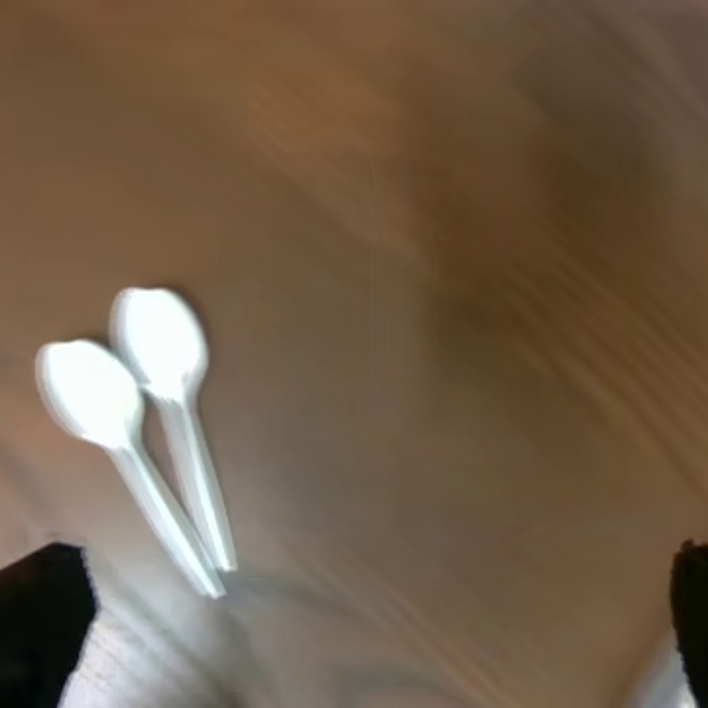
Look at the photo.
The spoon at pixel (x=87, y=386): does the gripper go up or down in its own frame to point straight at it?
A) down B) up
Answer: A)
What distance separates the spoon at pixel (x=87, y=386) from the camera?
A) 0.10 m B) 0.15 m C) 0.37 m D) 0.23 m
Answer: C)
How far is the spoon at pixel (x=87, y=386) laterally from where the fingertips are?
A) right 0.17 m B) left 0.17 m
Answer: B)
